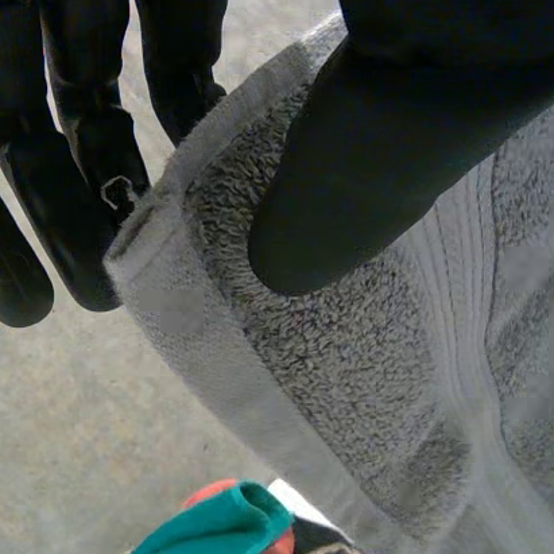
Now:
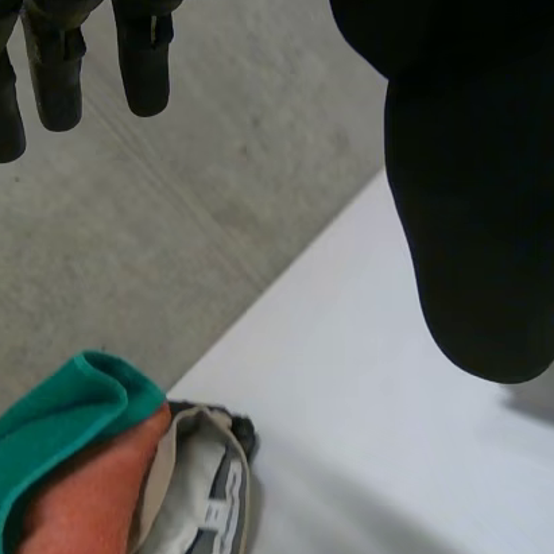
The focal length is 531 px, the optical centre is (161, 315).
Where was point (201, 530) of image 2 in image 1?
out of view
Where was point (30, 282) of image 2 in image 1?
[147, 382]
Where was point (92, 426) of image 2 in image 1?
out of view
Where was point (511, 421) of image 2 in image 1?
out of view
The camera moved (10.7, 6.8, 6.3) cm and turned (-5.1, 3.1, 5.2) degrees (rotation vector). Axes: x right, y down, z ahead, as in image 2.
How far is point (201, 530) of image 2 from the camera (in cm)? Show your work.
Match in image 1: out of view, so can't triangulate
Depth by eye ≈ 36.4 cm
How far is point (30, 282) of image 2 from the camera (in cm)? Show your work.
Match in image 1: (147, 382)
Lens distortion: small
With the camera's turn undone = (147, 382) rotated by (5.1, -3.1, -5.2) degrees = (122, 337)
Shift in x = 122 - 30 = 92 px
Pixels from centre = 122 - 161 = -39 px
Depth = (focal length × move right - pixels from centre × move ahead) / shift = (531 × 10.7 - (-39) × 6.3) / 92 = (5681.7 - (-245.7)) / 92 = 5927.4 / 92 = 64.4 cm
